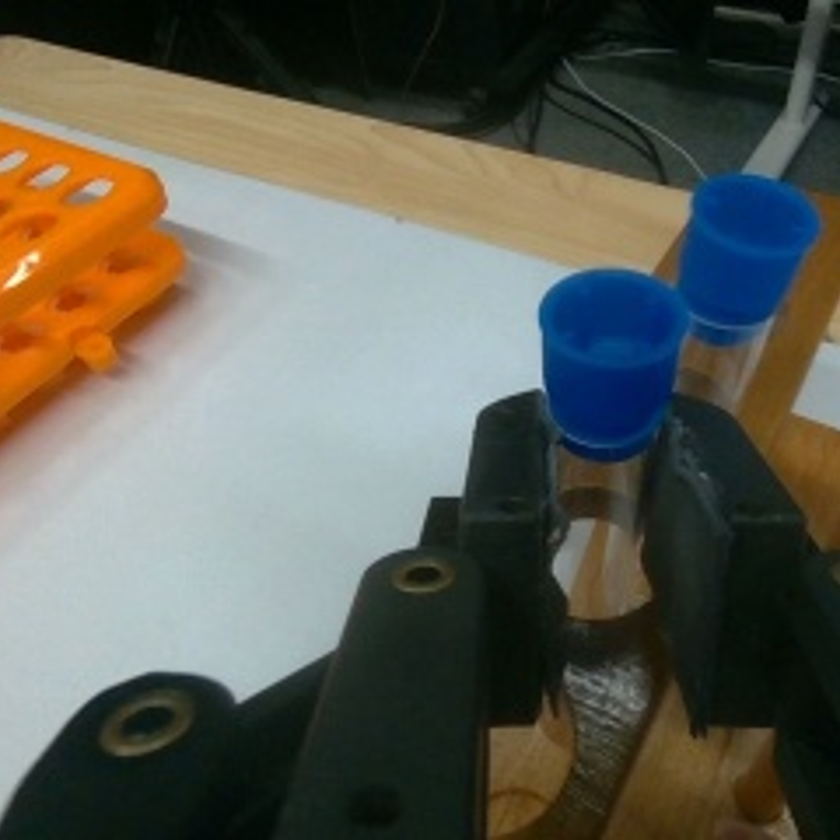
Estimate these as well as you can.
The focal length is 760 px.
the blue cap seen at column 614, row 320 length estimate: 0.02m
